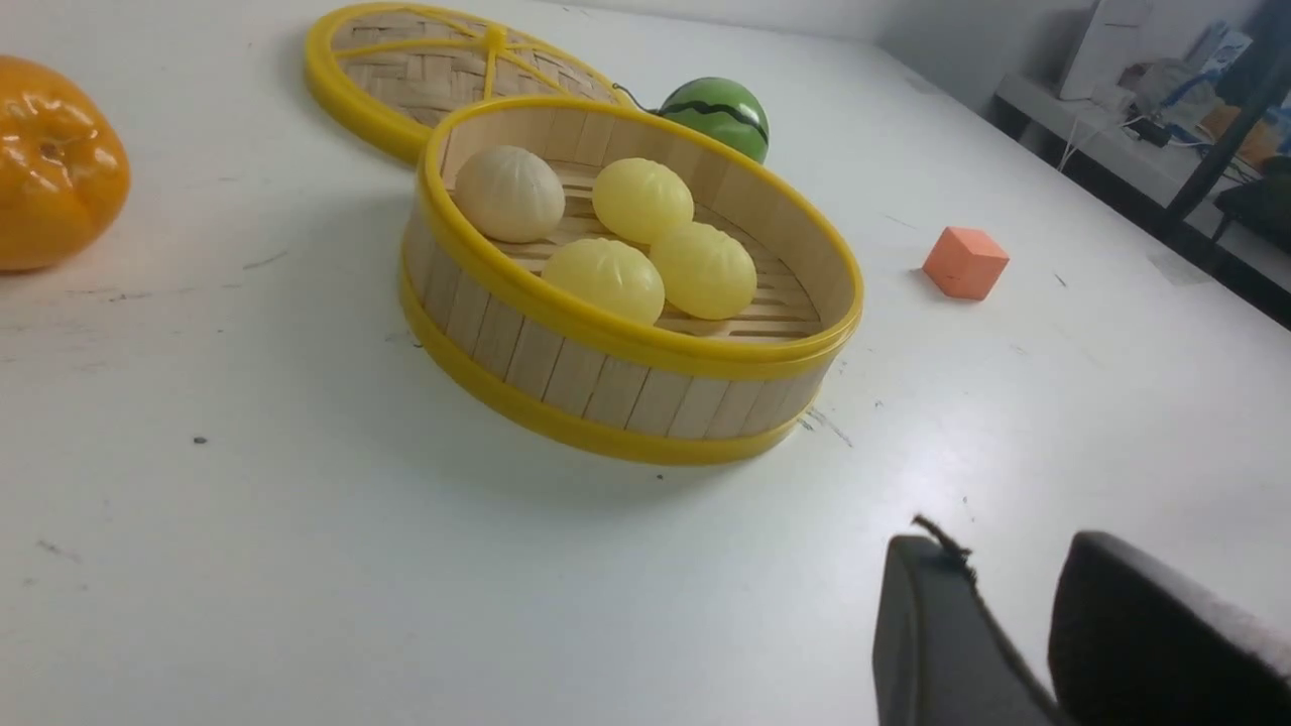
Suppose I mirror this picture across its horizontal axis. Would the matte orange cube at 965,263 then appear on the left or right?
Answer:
right
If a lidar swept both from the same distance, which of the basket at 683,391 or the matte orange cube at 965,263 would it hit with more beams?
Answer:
the basket
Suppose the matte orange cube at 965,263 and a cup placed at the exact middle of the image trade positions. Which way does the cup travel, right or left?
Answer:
right
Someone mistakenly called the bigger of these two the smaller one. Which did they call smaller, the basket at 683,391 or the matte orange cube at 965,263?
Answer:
the basket
